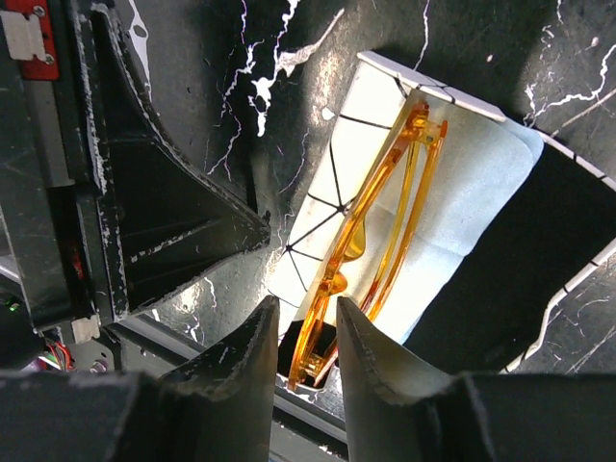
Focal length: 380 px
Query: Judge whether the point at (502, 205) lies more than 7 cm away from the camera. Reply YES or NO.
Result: YES
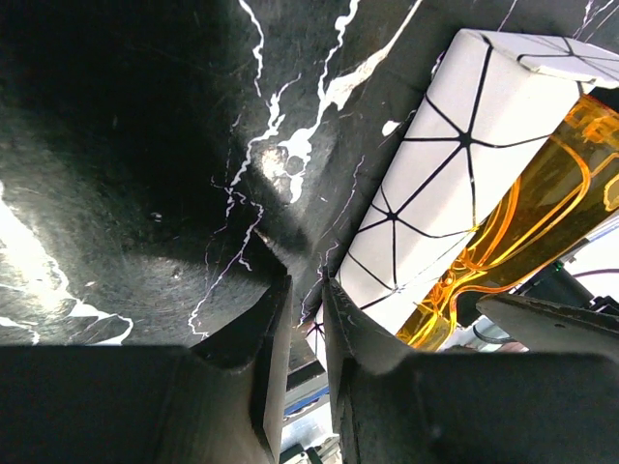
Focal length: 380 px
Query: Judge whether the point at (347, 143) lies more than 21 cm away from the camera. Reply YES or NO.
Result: NO
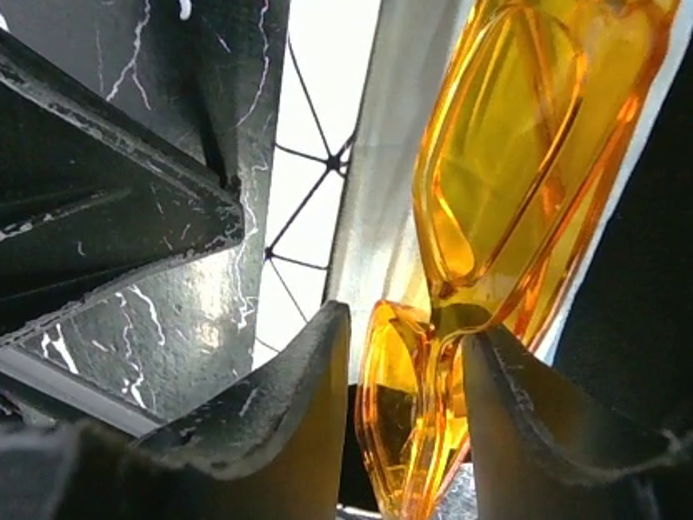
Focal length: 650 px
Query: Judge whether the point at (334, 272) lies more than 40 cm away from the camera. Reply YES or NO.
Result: NO
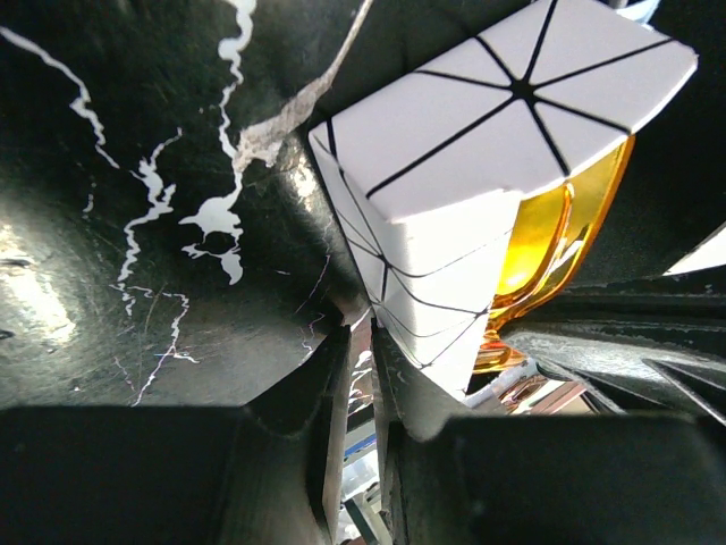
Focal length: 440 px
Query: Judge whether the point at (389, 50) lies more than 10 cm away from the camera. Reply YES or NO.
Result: NO
